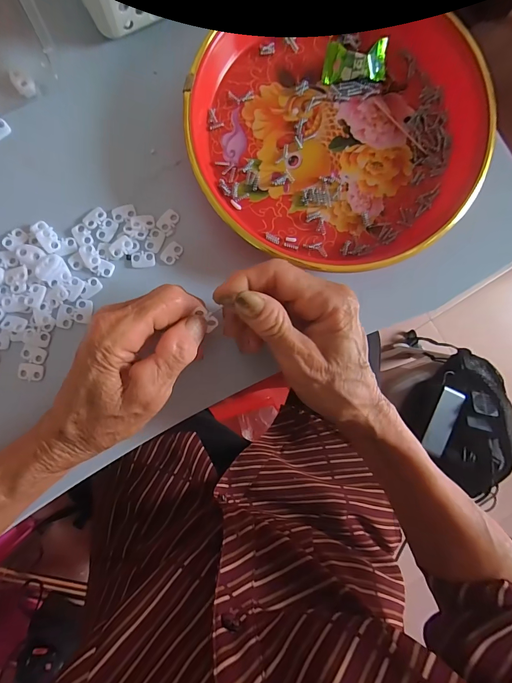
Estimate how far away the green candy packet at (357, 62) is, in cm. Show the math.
Edge pixels: (323, 64), (385, 59)
Real size ~ 4.9 cm
Apparent size = sqrt((385 - 323)**2 + (64 - 59)**2) = 62 px
Focal length ~ 330 px
Distance from the camera = focal length * real size / apparent size = 330 * 4.9 / 62 = 26.1 cm
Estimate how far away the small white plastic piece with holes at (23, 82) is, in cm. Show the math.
Edge pixels: (10, 70), (35, 96)
Real size ~ 2.8 cm
Apparent size = sqrt((35 - 10)**2 + (96 - 70)**2) = 36 px
Distance from the camera = focal length * real size / apparent size = 330 * 2.8 / 36 = 25.7 cm
